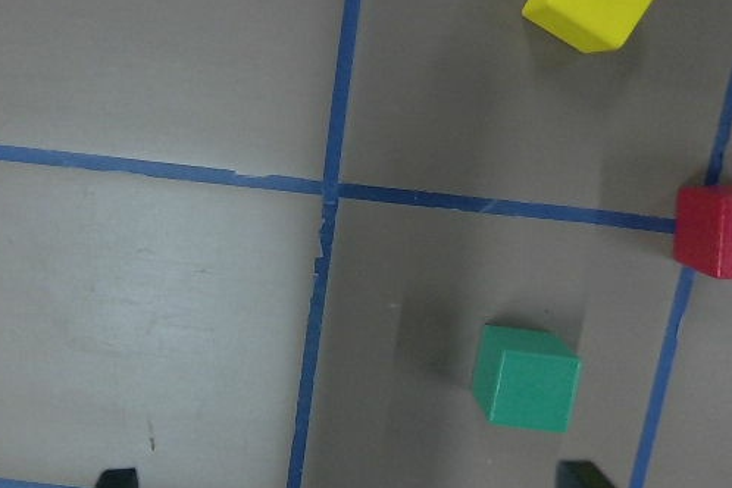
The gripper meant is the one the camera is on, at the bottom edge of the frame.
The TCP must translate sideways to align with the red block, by 23.5cm right.
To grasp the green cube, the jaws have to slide right.
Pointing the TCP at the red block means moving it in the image up.
